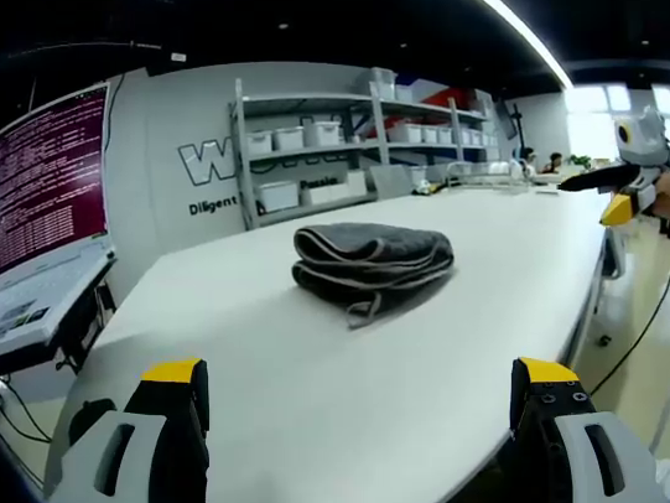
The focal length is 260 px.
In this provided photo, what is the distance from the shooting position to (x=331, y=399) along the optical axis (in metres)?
0.173

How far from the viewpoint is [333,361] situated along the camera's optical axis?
0.716 ft

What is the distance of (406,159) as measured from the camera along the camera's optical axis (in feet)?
12.397

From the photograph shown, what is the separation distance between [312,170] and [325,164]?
0.190 meters

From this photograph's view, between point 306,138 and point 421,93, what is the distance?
9.031 ft

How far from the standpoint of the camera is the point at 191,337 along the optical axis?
288 millimetres

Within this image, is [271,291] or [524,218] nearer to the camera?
[271,291]

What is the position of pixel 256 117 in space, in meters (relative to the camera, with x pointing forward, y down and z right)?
(2.607, -1.506, -0.912)

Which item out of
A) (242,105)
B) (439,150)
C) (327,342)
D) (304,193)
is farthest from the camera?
(439,150)

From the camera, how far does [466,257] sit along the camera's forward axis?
403mm

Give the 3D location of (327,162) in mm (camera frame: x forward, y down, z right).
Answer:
(3164, -1106, -105)

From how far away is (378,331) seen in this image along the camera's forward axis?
0.828 feet

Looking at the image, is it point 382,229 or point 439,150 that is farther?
point 439,150

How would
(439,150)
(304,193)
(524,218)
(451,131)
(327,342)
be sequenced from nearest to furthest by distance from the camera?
1. (327,342)
2. (524,218)
3. (304,193)
4. (451,131)
5. (439,150)

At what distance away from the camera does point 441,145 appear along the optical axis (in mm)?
3255

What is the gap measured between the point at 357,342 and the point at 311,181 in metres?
3.017

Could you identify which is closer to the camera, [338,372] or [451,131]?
[338,372]

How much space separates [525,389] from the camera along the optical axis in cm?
6.7

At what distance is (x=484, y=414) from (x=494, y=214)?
0.708m

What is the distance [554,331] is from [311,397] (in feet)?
0.727

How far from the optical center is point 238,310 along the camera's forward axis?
1.162ft

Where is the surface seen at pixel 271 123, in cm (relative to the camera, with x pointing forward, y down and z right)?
(271.7, -146.5, -75.4)

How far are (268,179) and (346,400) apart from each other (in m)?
2.919
